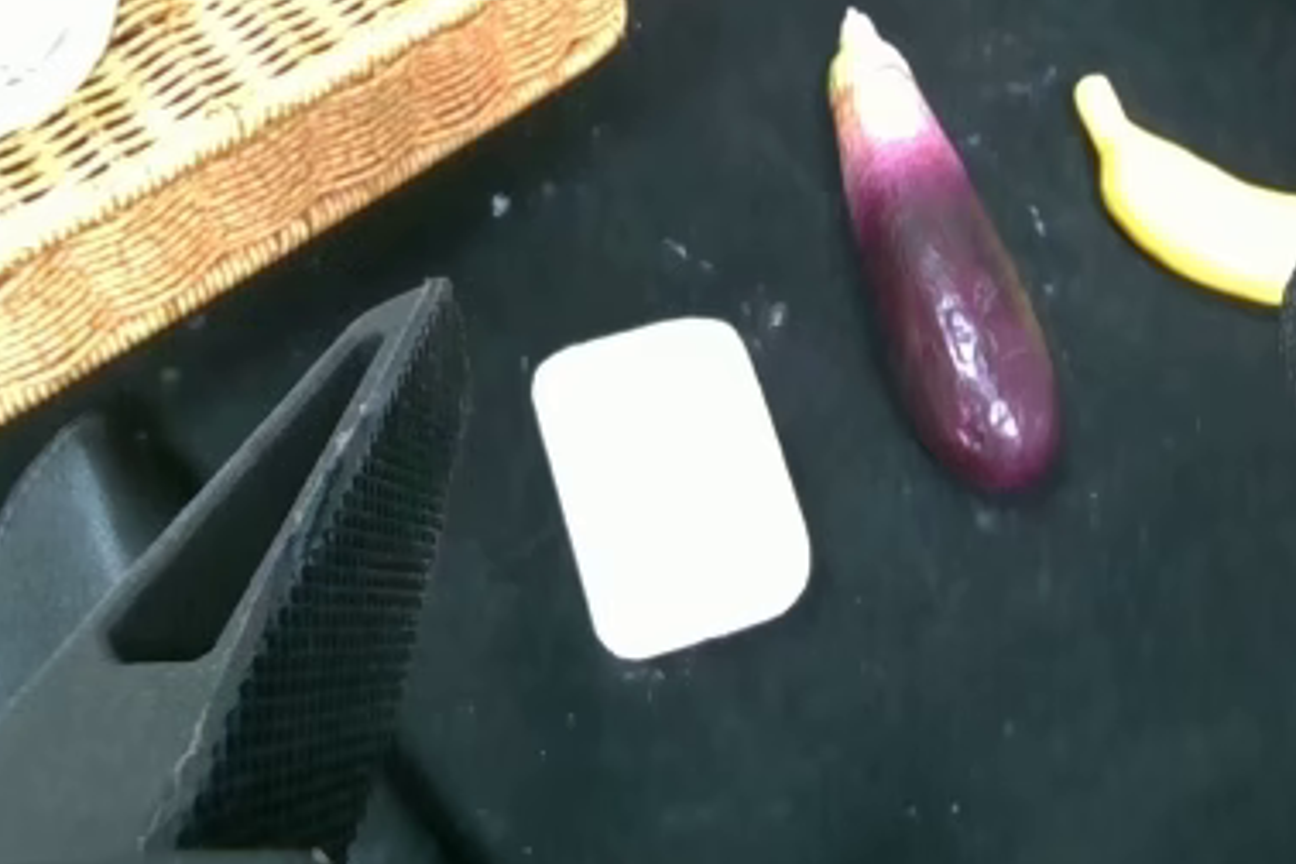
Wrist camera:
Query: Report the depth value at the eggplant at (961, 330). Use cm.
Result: Approximately 31 centimetres
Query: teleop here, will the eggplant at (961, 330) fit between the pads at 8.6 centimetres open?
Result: Yes
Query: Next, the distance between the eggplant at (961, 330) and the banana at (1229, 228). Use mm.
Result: Approximately 112 millimetres
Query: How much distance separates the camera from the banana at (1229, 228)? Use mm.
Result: Approximately 363 millimetres
